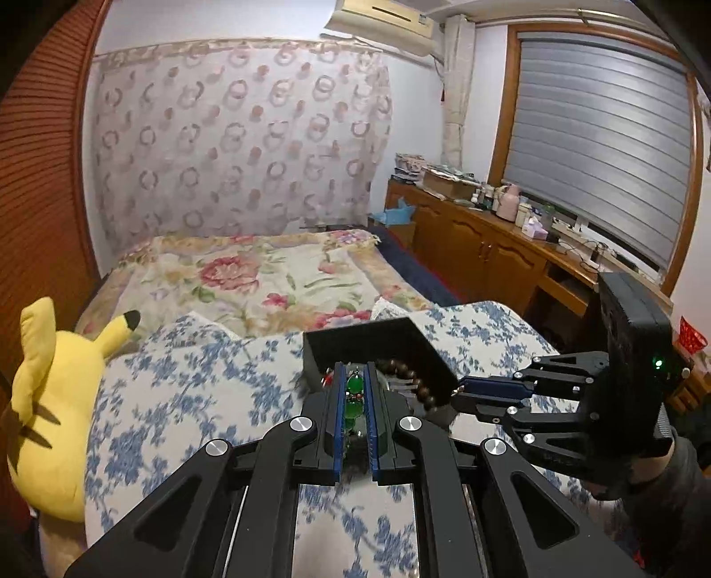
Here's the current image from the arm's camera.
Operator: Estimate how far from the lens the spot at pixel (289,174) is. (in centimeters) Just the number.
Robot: 183.7
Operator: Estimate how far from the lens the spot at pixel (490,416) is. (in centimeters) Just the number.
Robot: 15.9
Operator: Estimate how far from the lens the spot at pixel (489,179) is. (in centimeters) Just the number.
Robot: 171.8
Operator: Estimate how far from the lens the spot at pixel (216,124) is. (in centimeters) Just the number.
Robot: 139.3
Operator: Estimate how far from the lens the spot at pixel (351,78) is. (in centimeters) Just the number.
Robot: 154.8
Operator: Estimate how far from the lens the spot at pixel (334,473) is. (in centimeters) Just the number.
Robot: 6.7
